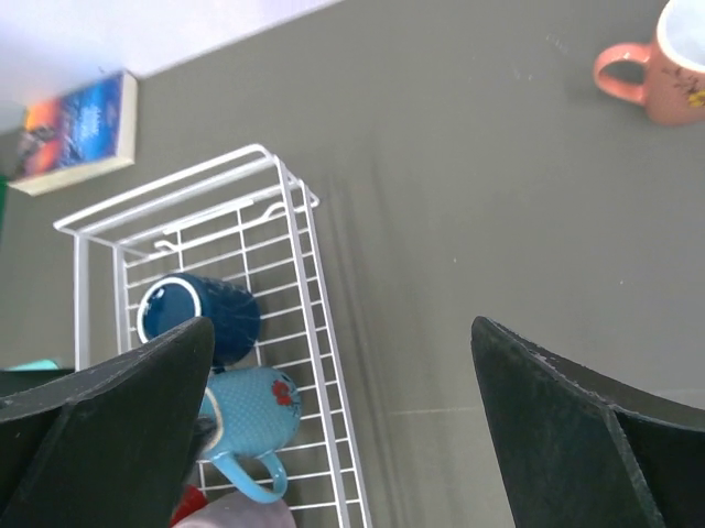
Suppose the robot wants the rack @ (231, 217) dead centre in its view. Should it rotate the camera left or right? left
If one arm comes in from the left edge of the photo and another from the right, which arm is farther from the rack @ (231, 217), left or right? right
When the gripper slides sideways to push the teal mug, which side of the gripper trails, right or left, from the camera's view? right
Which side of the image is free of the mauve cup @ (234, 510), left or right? right
